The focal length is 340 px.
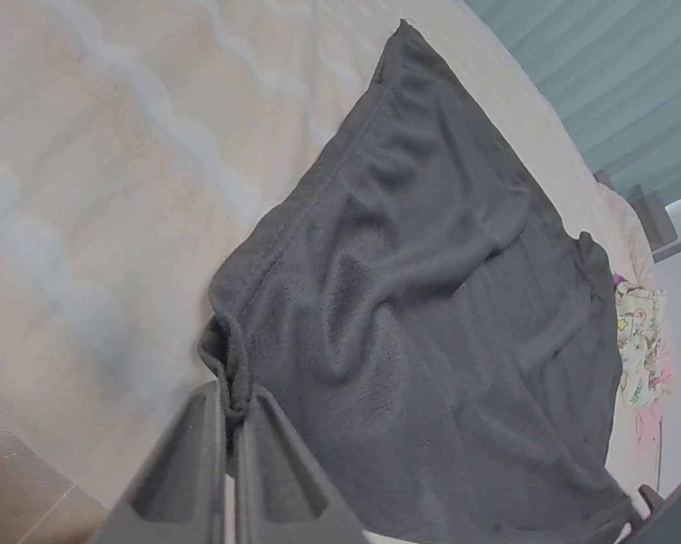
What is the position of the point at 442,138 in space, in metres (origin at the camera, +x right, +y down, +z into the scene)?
(0.093, -0.112, 0.291)

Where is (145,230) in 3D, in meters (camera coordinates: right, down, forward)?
(-0.066, -0.013, 0.104)

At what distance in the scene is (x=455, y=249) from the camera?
23.1cm

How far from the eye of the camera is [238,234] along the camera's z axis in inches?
5.10

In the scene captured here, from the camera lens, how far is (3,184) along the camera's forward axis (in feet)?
0.23

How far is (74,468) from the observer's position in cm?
9.1

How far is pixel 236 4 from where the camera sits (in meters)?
0.18

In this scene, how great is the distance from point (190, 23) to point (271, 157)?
9.5cm

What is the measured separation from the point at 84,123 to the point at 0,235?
5.3 cm

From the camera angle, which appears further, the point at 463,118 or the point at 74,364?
the point at 463,118

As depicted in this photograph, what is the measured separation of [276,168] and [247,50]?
8.4 cm

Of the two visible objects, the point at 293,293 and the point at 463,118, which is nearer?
the point at 293,293

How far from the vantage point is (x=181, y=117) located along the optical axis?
12.5cm

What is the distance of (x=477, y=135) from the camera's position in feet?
1.11

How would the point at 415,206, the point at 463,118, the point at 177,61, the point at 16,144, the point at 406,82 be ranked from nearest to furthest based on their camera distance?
1. the point at 16,144
2. the point at 177,61
3. the point at 415,206
4. the point at 406,82
5. the point at 463,118

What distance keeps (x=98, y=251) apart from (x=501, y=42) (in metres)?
1.79

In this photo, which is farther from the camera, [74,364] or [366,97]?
[366,97]

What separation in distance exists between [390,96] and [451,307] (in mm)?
162

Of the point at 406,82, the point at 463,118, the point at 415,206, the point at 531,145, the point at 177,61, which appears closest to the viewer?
the point at 177,61

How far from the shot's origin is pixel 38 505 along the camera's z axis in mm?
300

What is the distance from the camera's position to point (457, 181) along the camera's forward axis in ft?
0.92

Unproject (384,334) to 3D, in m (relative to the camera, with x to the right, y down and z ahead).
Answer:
(0.021, 0.029, 0.164)

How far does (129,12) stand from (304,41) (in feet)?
0.41
